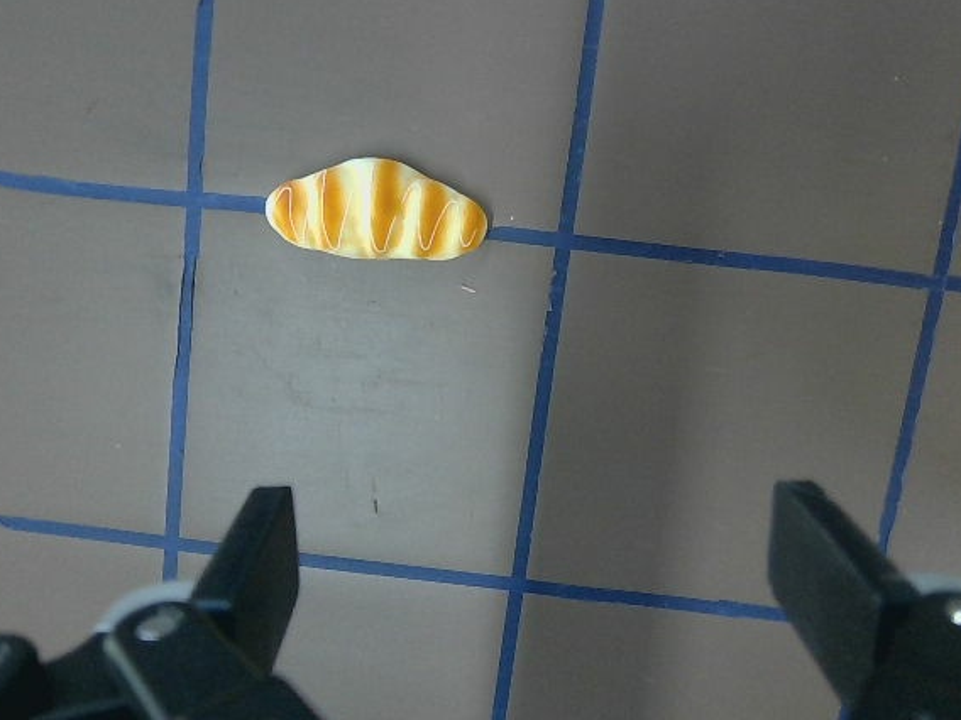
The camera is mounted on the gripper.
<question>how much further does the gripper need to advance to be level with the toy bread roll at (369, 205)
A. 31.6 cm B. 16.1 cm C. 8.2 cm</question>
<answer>A</answer>
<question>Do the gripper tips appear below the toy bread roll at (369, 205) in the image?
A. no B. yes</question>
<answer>B</answer>
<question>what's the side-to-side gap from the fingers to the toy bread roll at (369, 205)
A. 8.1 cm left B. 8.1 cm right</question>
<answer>A</answer>
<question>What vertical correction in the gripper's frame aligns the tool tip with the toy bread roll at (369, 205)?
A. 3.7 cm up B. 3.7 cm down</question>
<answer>A</answer>
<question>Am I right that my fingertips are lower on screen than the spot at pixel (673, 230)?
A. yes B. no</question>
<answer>A</answer>
